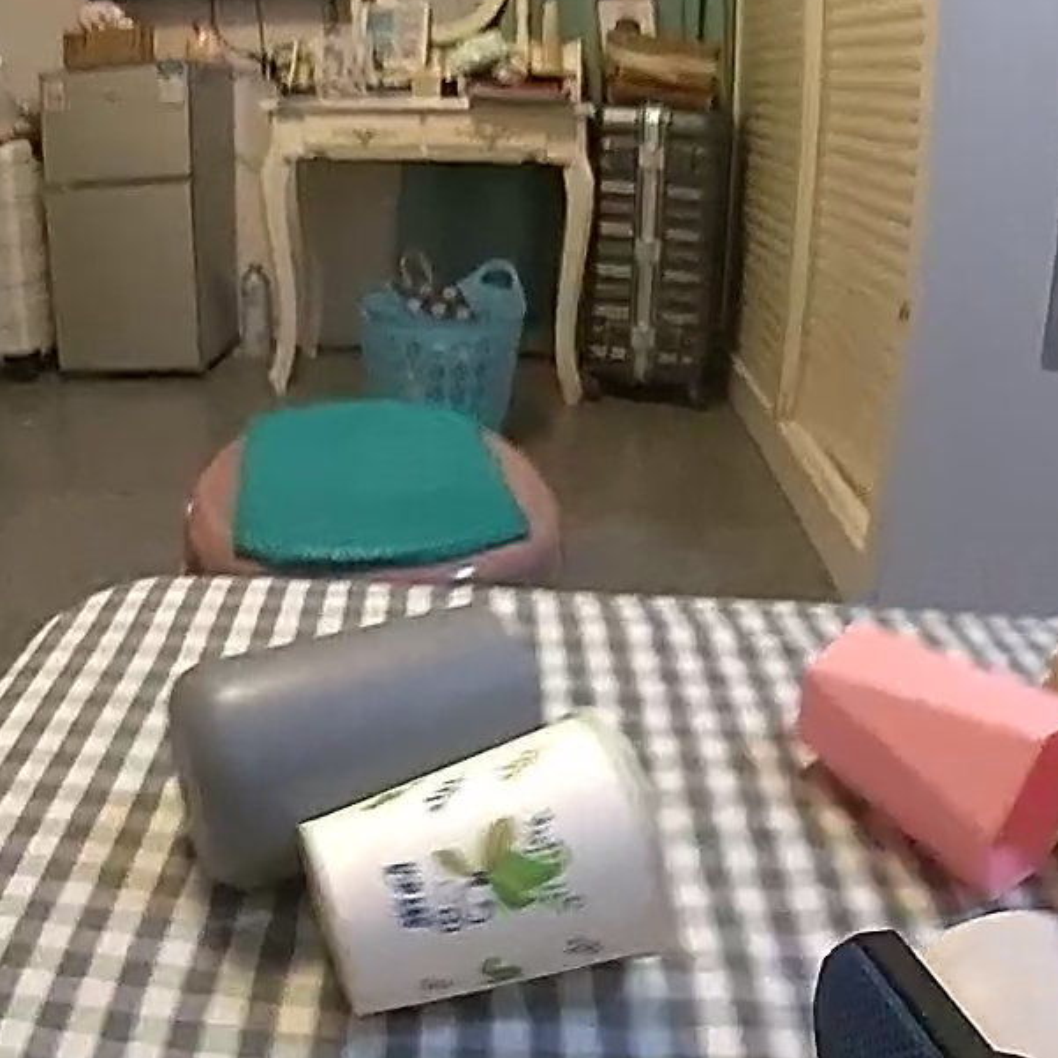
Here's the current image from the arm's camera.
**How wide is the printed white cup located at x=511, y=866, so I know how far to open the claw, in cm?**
approx. 5.6 cm

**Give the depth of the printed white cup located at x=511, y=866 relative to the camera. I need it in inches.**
approx. 9.9 in

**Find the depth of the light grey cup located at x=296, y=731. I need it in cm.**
approx. 29.1 cm

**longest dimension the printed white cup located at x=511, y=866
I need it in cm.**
approx. 8.4 cm

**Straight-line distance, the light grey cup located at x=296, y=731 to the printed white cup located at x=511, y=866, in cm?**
approx. 7.2 cm

